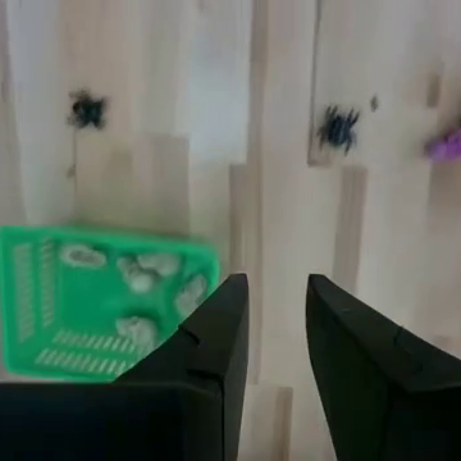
Question: Sideways move to line up with the glossy black spider @ x=338, y=133, please.
1: left by 0.06m 2: right by 0.06m
Answer: 2

Question: How far should the hand move laterally to line up with the green tray @ x=71, y=300?
1: right by 0.15m 2: left by 0.15m
Answer: 2

Question: To line the tool tip up with the glossy black spider @ x=338, y=133, do you move up or down in the image?
1: down 2: up
Answer: 2

Question: With 0.1m more along my pointing direction, would I still be short of the green tray @ x=71, y=300?
1: Yes 2: No
Answer: 1

Question: In the eye-in-hand camera, how far vertically is the green tray @ x=71, y=300 from the gripper's approach line?
1: up by 0.12m 2: down by 0.12m
Answer: 2

